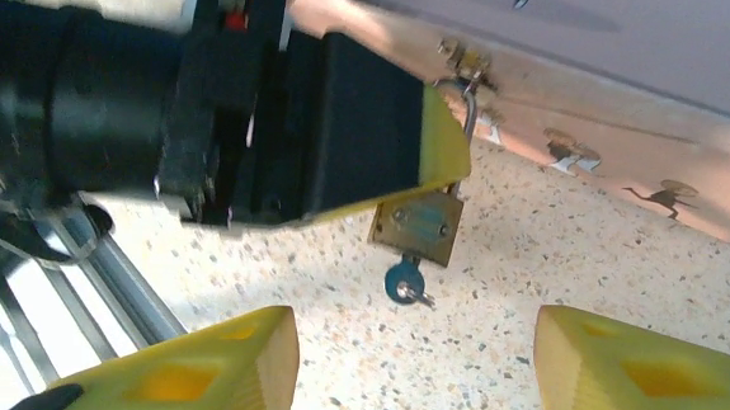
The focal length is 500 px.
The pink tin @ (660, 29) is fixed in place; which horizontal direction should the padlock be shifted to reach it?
right
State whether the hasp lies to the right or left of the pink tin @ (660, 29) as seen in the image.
left
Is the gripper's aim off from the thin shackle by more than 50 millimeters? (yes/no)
No.
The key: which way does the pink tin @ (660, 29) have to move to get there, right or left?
left
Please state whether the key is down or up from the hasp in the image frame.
down
